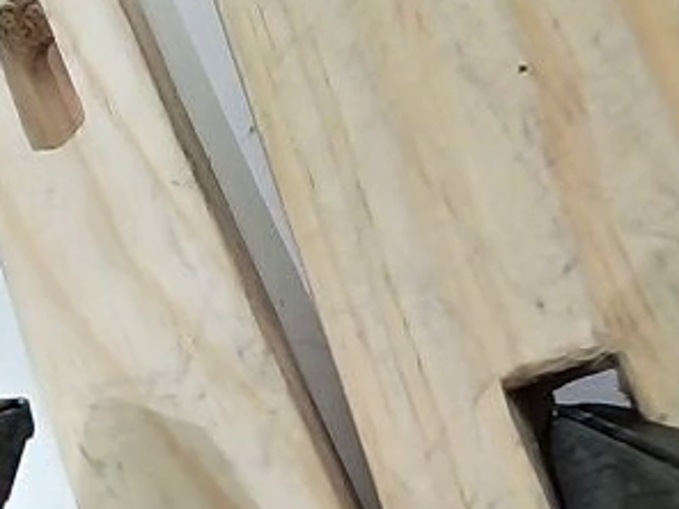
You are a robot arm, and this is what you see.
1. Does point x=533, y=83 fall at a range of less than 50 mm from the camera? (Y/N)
N
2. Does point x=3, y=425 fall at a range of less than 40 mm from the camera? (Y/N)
N
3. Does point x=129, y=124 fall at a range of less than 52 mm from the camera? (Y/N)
N
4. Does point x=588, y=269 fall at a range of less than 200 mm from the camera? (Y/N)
Y
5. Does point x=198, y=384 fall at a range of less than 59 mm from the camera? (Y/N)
N
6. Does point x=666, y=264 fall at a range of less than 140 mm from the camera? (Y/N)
Y
